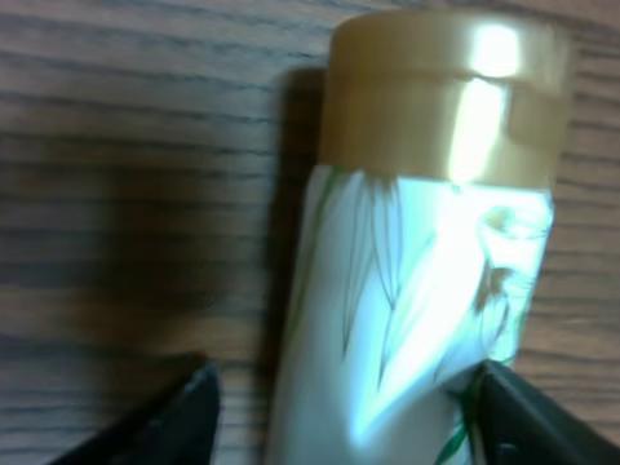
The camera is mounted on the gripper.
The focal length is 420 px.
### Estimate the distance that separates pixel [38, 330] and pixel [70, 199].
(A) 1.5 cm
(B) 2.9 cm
(B)

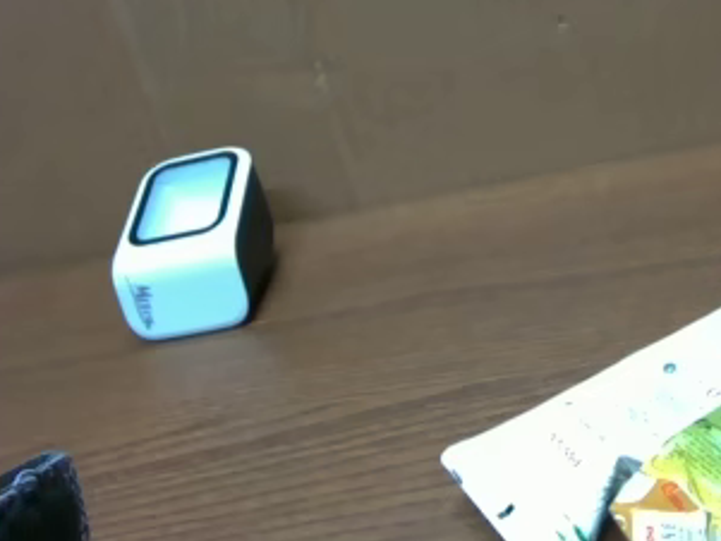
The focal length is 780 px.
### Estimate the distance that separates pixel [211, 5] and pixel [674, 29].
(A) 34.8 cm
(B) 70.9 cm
(A)

